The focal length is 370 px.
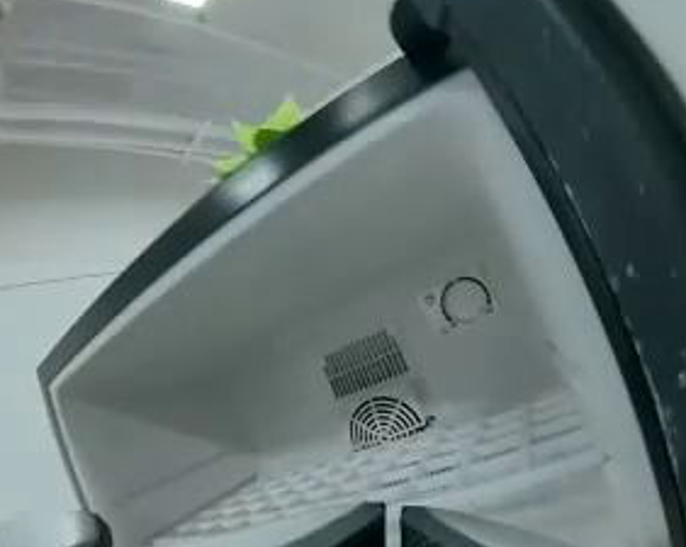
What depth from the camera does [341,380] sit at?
37.8 centimetres

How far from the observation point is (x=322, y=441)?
389 millimetres

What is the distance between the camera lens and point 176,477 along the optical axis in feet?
1.09

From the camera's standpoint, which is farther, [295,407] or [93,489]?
[295,407]

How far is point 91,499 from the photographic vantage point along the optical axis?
25.7 cm

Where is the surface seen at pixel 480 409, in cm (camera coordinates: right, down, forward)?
(12.8, 12.7, 31.0)

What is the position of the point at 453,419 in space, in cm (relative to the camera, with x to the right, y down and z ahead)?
(10.5, 14.0, 32.2)

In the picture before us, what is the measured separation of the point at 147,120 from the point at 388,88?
2.28 meters

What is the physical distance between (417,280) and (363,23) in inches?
130.87

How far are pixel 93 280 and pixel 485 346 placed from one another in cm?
240.8

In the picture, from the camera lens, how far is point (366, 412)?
366 mm

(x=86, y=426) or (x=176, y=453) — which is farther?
(x=176, y=453)

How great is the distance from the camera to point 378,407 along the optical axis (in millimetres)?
360

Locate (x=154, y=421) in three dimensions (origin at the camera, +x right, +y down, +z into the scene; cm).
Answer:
(-20.2, 14.8, 35.0)

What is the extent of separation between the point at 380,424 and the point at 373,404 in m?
0.02

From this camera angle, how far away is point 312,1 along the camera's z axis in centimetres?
255.6

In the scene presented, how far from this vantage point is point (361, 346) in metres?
0.37

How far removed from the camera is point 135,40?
2245 millimetres

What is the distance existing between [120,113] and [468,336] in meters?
2.25

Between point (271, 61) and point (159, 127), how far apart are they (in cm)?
134.7
